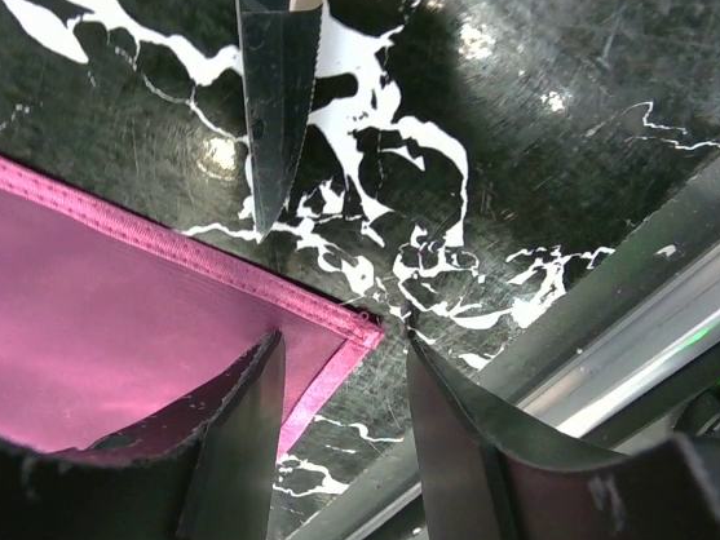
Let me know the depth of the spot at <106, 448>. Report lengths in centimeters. about 7.0 centimeters
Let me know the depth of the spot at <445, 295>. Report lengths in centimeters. about 14.4 centimeters
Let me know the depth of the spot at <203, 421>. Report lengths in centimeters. about 8.5 centimeters
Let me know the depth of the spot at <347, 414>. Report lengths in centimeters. about 17.3 centimeters
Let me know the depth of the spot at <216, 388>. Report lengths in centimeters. about 10.3 centimeters
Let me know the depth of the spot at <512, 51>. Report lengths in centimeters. about 10.8 centimeters
